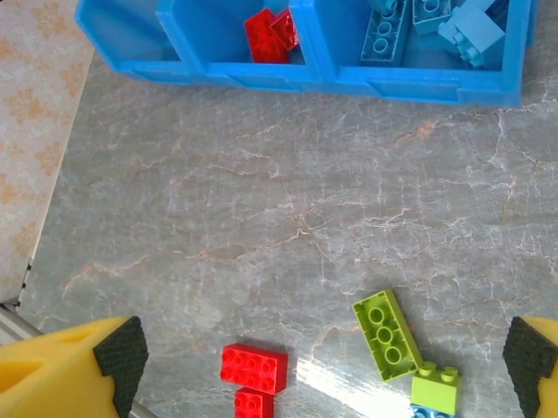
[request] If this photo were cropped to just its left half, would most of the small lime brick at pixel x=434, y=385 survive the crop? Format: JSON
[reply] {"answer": "no"}
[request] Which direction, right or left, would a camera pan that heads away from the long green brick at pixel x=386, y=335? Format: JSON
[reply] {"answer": "left"}
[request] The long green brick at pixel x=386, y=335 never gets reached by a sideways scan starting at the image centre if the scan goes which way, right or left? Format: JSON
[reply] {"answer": "left"}
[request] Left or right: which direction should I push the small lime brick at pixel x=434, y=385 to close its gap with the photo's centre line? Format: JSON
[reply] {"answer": "left"}
